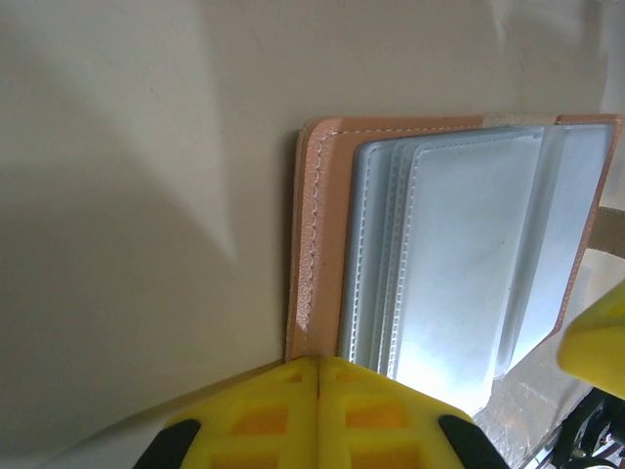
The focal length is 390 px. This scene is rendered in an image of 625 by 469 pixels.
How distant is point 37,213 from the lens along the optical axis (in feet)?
0.17

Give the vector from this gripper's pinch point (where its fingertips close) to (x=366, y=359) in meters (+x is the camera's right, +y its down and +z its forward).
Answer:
(0.012, -0.004, 0.002)

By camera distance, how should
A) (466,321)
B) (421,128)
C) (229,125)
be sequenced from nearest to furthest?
(229,125), (421,128), (466,321)

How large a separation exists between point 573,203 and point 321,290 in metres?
0.12

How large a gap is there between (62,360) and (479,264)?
101 millimetres

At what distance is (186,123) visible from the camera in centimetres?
6.1

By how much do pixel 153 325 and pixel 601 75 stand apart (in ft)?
0.58

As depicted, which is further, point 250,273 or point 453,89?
point 453,89

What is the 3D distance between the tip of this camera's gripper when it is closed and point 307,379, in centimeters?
1.6

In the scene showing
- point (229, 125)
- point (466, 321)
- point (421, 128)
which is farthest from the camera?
point (466, 321)

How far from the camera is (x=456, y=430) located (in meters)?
0.06

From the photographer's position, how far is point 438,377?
114mm

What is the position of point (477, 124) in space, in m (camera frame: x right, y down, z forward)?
(0.045, -0.030, 0.104)

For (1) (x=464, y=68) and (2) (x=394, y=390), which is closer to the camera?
(2) (x=394, y=390)

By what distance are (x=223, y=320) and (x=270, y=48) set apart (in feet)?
0.17

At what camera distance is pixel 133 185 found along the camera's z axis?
0.195 feet

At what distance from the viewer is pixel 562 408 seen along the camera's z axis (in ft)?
0.93

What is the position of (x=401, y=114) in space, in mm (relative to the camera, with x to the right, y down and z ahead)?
(21, -28, 90)

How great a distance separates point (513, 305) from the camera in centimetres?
14.3

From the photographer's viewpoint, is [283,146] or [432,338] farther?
[432,338]

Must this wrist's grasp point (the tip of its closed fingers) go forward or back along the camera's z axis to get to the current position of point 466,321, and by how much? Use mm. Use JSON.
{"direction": "forward", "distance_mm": 20}

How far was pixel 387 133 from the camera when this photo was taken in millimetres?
82

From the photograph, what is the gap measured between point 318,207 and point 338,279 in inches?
0.72

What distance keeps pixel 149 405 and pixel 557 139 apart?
13.9 centimetres

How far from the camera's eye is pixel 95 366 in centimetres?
6.5

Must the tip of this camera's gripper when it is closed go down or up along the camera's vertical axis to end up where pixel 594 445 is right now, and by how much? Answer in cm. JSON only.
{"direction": "down", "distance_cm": 15.0}

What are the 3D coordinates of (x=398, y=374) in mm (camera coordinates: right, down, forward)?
(23, 37, 100)
